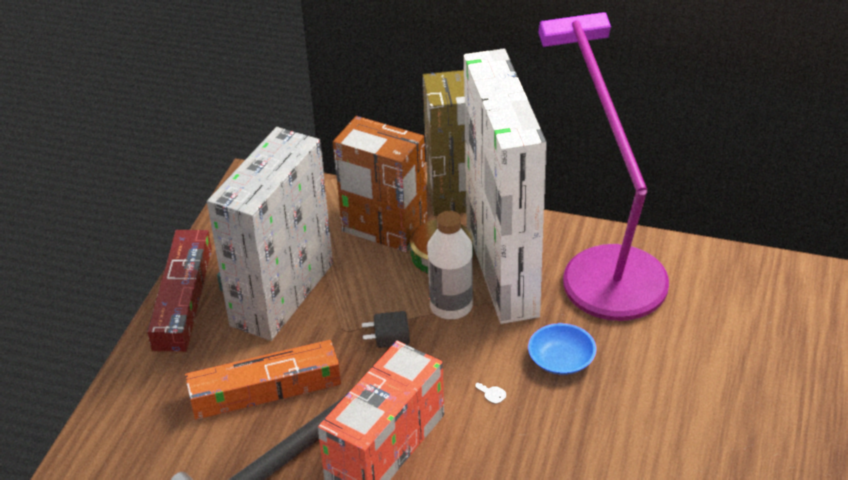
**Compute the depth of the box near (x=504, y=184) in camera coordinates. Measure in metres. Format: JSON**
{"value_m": 1.60}

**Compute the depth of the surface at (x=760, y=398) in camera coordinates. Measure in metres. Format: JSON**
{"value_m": 1.65}

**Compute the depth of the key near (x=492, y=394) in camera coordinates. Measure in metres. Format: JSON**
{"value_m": 1.67}

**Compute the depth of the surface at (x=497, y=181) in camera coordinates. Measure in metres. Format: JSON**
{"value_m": 1.62}

